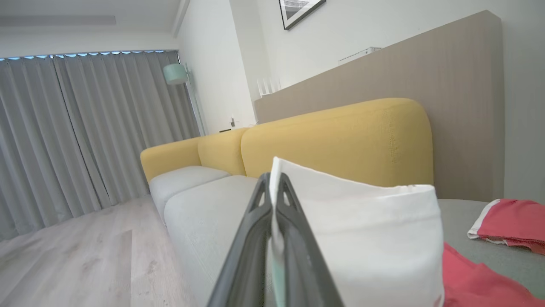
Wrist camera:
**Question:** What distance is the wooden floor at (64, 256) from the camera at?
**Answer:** About 152.5 centimetres.

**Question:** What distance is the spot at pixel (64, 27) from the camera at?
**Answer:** About 230.8 centimetres.

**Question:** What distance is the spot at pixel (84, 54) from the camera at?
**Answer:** About 251.2 centimetres.

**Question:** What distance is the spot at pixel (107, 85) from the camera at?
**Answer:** About 266.2 centimetres.

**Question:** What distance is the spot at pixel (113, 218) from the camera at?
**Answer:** About 219.1 centimetres.

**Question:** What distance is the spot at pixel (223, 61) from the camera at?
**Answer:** About 200.3 centimetres.

